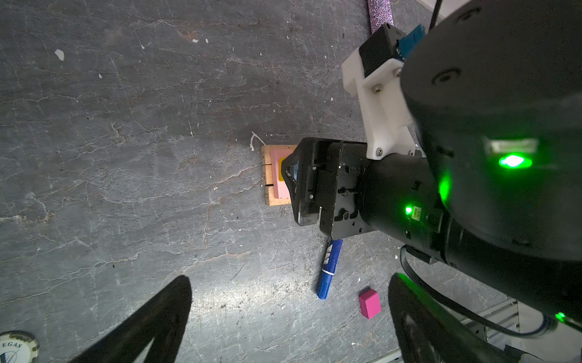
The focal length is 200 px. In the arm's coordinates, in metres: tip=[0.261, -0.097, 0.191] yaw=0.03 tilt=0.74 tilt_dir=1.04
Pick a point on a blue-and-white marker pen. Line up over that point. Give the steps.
Blue-and-white marker pen: at (332, 253)
Spot straight below the gripper: (225, 235)
Offset right in the picture ~ 0.153 m
Offset up in the picture ~ -0.035 m
Picture right, in the arm's axes = (cos(yaw), sin(yaw)) = (cos(0.03), sin(0.03)) = (1.000, 0.030)
Picture up, in the arm's axes = (-sin(yaw), cos(yaw)) = (-0.030, 1.000)
Move = offset right * picture right + offset up * picture up = 0.153 * (1.000, 0.030) + (-0.035) * (-0.030, 1.000) = (0.154, -0.030) m
Goal = tip + move = (0.261, -0.097) + (0.154, -0.030) = (0.415, -0.127) m
Distance to move = sqrt(0.154**2 + (-0.030)**2) = 0.157 m
Lined up to begin with (within 0.02 m)? 0.157 >= 0.02, so no
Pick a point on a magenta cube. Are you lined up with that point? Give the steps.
Magenta cube: at (370, 306)
Spot straight below the gripper: (225, 235)
Offset right in the picture ~ 0.231 m
Offset up in the picture ~ -0.122 m
Picture right, in the arm's axes = (cos(yaw), sin(yaw)) = (cos(0.03), sin(0.03)) = (1.000, 0.030)
Picture up, in the arm's axes = (-sin(yaw), cos(yaw)) = (-0.030, 1.000)
Move = offset right * picture right + offset up * picture up = 0.231 * (1.000, 0.030) + (-0.122) * (-0.030, 1.000) = (0.235, -0.115) m
Goal = tip + move = (0.261, -0.097) + (0.235, -0.115) = (0.496, -0.212) m
Distance to move = sqrt(0.235**2 + (-0.115)**2) = 0.262 m
Lined up (within 0.02 m)? 0.262 >= 0.02, so no
